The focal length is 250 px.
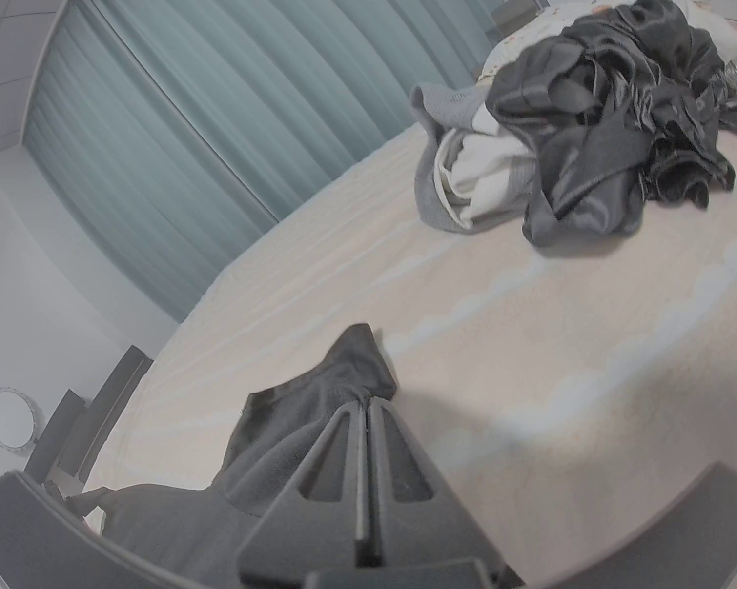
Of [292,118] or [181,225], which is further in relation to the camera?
[181,225]

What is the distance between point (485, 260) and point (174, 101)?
1789 millimetres

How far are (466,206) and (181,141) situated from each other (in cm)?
173.4

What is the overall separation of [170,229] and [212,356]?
167.7cm

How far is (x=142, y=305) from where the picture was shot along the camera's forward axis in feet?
5.89

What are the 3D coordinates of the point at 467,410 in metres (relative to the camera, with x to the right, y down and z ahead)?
(0.047, 0.055, 0.110)

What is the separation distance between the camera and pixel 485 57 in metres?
0.91

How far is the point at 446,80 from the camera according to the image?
0.99 m

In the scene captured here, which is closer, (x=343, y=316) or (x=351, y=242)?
(x=343, y=316)

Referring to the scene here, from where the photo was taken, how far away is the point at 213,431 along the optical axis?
229 mm

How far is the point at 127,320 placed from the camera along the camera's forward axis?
1.63 meters

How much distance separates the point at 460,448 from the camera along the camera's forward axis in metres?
0.10

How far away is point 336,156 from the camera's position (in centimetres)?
123.1

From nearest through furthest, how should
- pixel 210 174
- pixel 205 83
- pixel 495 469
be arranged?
1. pixel 495 469
2. pixel 205 83
3. pixel 210 174

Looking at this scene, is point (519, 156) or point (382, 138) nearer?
point (519, 156)

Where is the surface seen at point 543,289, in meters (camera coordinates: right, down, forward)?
(0.096, -0.001, 0.124)

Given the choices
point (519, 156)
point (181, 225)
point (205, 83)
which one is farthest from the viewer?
point (181, 225)

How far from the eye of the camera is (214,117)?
1069 millimetres

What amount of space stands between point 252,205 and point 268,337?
1381 millimetres

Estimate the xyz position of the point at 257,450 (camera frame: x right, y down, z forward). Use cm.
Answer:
(-7.4, 10.9, 15.1)

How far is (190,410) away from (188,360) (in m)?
0.27

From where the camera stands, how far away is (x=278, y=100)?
41.19 inches

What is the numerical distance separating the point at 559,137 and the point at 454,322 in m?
0.13
